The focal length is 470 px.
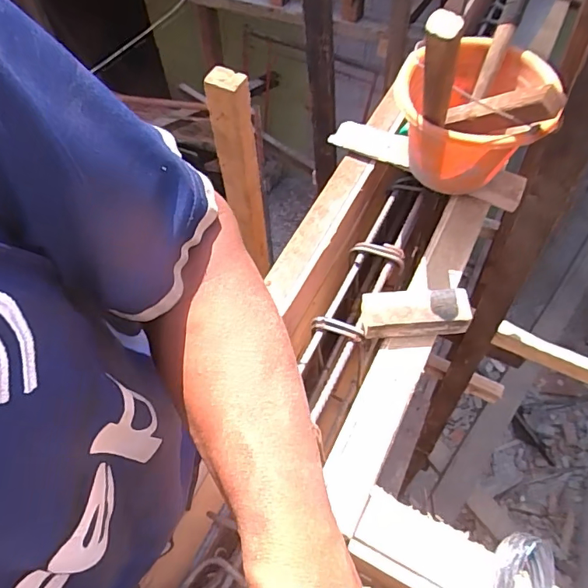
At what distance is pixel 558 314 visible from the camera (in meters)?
2.41

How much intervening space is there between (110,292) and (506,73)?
0.78 m

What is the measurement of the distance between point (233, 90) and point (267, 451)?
0.80 metres

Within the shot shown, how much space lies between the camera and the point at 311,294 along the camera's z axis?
0.85 meters

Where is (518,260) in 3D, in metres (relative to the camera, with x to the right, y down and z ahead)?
(0.399, -0.059, 0.842)

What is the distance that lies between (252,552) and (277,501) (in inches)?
0.89

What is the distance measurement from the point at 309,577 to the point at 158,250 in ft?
0.54

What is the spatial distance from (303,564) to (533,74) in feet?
2.78

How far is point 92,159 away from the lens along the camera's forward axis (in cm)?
18.3

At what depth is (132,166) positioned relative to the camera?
8.30 inches

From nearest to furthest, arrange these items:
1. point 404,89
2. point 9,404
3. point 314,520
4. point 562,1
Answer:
1. point 9,404
2. point 314,520
3. point 404,89
4. point 562,1

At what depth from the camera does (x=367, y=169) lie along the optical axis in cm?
86.4

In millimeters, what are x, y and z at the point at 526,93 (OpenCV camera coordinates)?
(302, -261, 617)

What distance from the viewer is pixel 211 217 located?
0.26m

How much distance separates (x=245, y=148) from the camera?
97.2 cm

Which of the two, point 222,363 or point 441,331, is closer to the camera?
point 222,363

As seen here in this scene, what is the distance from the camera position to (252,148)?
0.98 meters

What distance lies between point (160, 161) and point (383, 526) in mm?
520

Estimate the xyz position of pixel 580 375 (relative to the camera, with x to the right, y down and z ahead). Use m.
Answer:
(0.630, 0.179, 1.041)

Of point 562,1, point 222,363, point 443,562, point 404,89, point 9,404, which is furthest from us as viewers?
point 562,1

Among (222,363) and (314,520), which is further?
(222,363)

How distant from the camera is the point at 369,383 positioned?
66.8 centimetres

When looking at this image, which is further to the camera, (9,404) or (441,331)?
(441,331)
